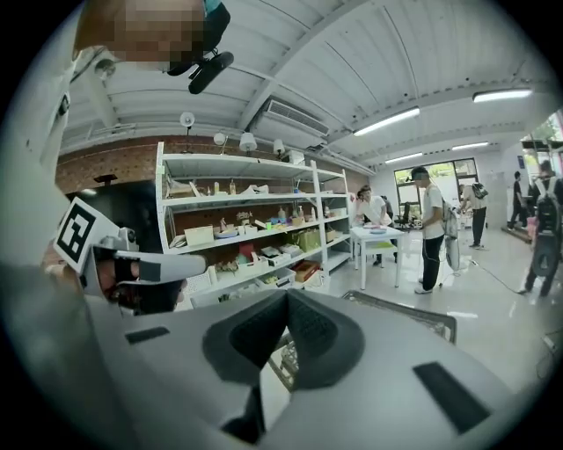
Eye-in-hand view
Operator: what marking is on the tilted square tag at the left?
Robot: A black and white fiducial-style pattern
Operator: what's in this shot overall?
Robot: A fisheye view past a gripper's dark fingertips into a bright workshop, with loaded white shelves against a brick wall and several people standing around on the right.
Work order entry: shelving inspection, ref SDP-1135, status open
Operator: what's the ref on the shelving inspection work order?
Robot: SDP-1135
Operator: What's nearer the camera in this picture, the point at (x=372, y=272) or the worktable at (x=379, y=232)?
Robot: worktable at (x=379, y=232)
Operator: For this image, is the point at (x=239, y=125) less than 3 m away from the camera?
Robot: Yes.
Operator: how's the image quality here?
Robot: It's well lit but a bit soft, with heavy fisheye distortion and dark corners.
